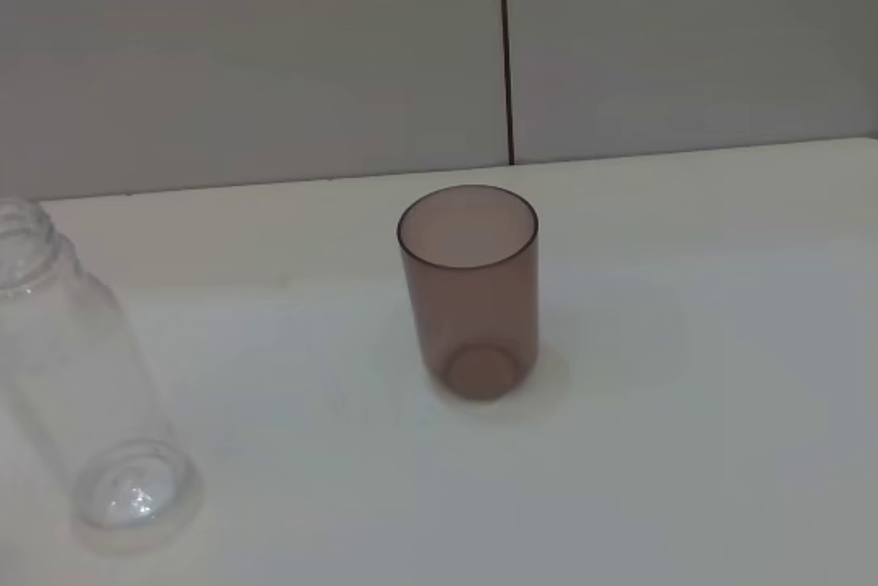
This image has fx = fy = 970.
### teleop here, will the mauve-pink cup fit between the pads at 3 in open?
yes

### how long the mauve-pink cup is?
4.4 in

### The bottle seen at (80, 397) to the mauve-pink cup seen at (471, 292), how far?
6.9 in

